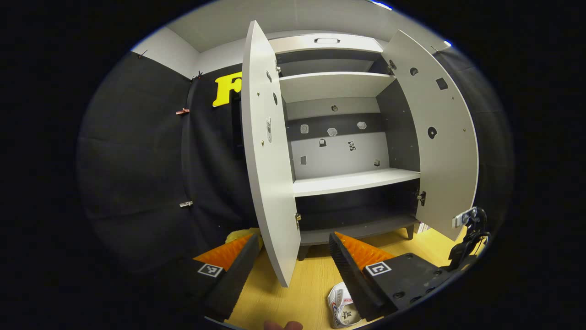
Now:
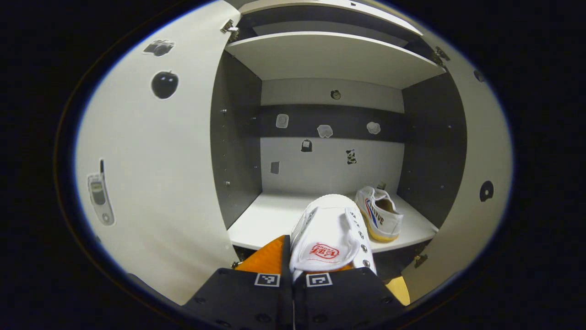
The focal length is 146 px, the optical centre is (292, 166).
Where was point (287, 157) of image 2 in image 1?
[311, 152]
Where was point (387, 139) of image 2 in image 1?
[372, 130]
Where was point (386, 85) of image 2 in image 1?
[365, 97]
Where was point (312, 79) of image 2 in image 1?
[318, 100]
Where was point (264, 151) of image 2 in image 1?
[295, 150]
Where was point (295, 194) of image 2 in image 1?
[320, 176]
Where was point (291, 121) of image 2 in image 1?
[310, 128]
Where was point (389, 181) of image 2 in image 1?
[381, 158]
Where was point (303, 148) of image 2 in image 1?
[320, 145]
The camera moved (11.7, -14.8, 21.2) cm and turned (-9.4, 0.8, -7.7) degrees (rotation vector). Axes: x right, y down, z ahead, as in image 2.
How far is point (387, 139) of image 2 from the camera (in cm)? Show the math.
Same point in image 1: (372, 130)
Lens distortion: too large to triangulate
Depth ≈ 39.8 cm
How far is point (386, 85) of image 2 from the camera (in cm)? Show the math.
Same point in image 1: (365, 97)
Lens distortion: too large to triangulate
Depth ≈ 34.8 cm
